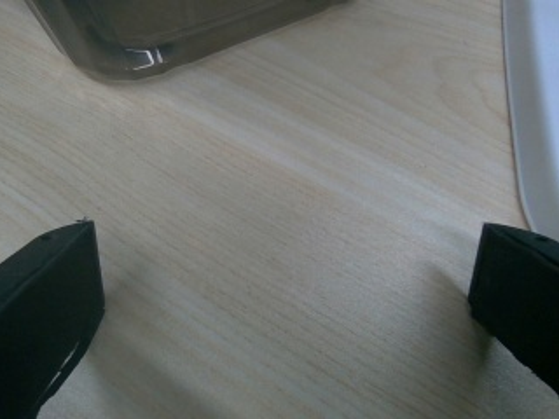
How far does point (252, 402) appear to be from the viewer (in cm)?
8.6

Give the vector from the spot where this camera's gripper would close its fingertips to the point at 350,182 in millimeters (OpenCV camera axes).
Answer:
(20, -14, 2)

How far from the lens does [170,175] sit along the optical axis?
111 millimetres

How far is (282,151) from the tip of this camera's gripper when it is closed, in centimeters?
2.5

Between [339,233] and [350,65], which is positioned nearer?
[339,233]

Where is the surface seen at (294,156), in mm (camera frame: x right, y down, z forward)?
(4, -16, 117)

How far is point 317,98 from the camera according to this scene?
129 millimetres

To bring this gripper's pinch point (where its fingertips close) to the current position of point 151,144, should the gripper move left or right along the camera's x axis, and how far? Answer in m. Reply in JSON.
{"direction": "left", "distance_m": 0.040}

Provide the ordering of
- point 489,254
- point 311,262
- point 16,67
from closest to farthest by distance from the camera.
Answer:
1. point 489,254
2. point 311,262
3. point 16,67

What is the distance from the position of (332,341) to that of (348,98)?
79 mm

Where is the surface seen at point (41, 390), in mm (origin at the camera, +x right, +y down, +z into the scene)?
(-38, 29, 57)

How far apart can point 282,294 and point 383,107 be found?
72 millimetres

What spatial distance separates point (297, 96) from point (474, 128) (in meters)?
0.06

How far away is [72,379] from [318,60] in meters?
0.12

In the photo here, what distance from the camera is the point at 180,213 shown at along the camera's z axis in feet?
0.35

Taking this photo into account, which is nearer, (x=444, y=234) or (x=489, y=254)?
(x=489, y=254)

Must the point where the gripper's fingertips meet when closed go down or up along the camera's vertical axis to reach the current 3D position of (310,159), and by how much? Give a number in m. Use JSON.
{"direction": "up", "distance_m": 0.022}

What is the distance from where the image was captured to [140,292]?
9.5 cm

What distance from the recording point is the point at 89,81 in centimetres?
12.6

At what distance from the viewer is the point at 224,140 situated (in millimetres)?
118

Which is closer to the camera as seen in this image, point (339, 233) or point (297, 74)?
point (339, 233)

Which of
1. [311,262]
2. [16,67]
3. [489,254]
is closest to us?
[489,254]

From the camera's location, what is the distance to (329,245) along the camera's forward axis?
104mm

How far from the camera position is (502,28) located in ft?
0.49

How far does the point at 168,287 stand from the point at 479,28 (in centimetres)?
14.7

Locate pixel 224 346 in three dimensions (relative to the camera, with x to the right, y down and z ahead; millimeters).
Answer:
(-13, 33, 91)

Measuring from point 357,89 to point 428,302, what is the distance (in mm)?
73
